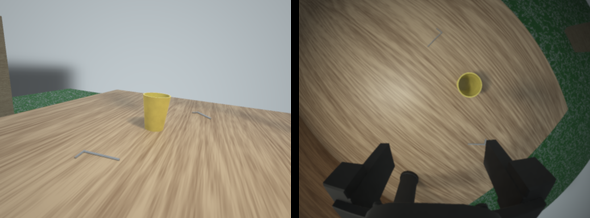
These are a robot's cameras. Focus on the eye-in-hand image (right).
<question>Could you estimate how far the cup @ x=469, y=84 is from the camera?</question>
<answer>449 millimetres.</answer>
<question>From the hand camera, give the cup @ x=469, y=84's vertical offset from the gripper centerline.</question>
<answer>Up: 43 millimetres.</answer>
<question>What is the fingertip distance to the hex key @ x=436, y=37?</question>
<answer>437 millimetres.</answer>
